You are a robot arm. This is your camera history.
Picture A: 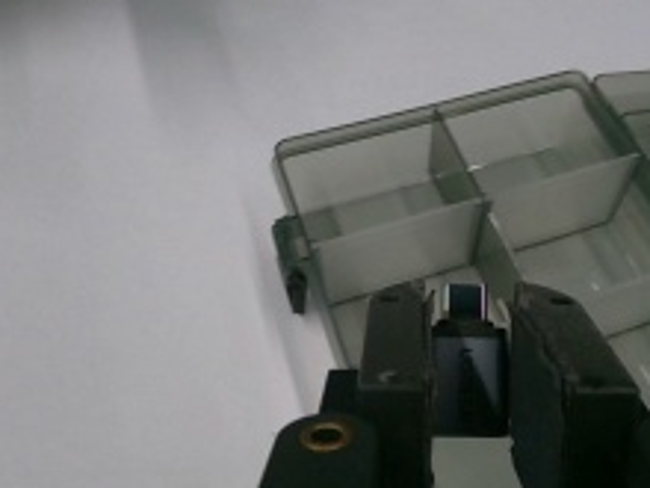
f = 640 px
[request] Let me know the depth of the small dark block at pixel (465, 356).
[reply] approximately 3.3 inches
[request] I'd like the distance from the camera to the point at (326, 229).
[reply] approximately 10.7 inches
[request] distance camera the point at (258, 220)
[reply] approximately 11.0 inches
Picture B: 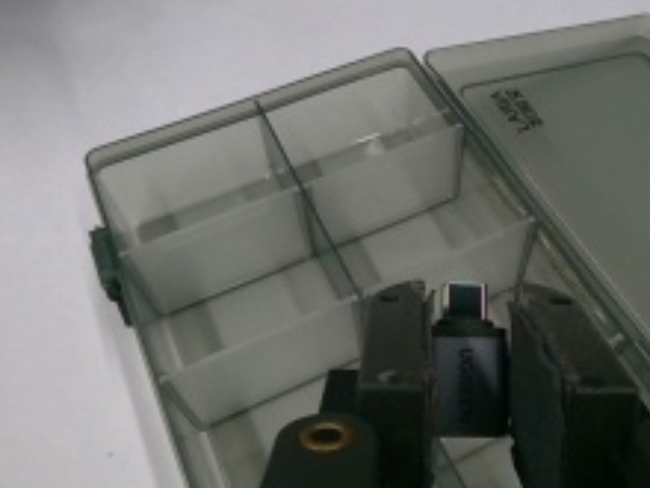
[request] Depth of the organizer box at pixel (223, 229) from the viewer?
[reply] approximately 8.8 inches
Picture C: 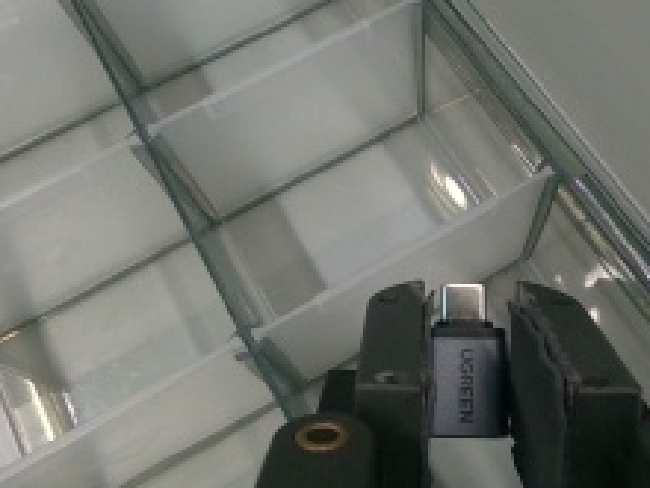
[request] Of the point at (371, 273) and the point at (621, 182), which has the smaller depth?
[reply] the point at (371, 273)
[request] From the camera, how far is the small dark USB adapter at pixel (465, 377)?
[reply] approximately 3.5 inches
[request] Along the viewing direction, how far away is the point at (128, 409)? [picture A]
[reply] approximately 9.3 inches
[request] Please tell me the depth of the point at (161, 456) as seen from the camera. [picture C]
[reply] approximately 5.4 inches
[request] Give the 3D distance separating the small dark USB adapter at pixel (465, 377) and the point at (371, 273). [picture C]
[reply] approximately 1.0 inches
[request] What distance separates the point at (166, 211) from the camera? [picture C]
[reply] approximately 6.0 inches
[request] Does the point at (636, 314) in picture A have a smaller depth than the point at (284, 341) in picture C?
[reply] no
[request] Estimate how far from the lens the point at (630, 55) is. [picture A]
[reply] approximately 12.7 inches
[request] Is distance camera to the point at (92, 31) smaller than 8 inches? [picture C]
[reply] yes
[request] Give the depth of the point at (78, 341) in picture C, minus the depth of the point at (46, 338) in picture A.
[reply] -3.7 inches
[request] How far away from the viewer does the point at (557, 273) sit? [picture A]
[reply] approximately 9.8 inches
